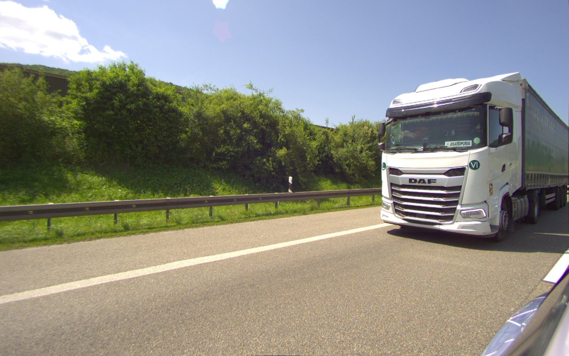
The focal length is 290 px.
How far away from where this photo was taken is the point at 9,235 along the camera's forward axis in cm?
599

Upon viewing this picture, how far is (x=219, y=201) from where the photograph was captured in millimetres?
8999

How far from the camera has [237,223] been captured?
863 cm

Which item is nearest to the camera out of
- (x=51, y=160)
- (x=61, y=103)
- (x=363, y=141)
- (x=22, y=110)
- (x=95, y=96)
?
(x=22, y=110)

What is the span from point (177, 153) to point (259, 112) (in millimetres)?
4608

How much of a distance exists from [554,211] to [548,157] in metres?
3.47

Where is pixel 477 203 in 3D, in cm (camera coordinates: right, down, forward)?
(402, 58, 600)

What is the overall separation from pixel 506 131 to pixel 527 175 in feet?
8.70

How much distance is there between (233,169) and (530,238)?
11.3 metres

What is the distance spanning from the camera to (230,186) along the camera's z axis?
42.9ft

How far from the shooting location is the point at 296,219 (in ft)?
30.5

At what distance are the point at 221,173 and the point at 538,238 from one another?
36.7ft

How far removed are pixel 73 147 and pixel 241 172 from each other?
6831 millimetres

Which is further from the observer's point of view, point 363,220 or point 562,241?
point 363,220

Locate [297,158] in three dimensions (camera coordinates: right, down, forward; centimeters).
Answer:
(84, -78, 1453)

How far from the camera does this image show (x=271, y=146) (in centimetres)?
1488

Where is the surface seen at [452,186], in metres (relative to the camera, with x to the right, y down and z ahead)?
(3.89, 0.26, 6.66)

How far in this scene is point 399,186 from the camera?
23.6ft

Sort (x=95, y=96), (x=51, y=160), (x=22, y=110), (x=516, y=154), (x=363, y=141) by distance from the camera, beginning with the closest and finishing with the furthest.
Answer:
(x=516, y=154) < (x=22, y=110) < (x=51, y=160) < (x=95, y=96) < (x=363, y=141)

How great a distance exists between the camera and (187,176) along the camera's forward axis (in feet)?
41.0

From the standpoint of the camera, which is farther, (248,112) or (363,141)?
(363,141)

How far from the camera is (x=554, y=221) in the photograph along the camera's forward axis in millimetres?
9215
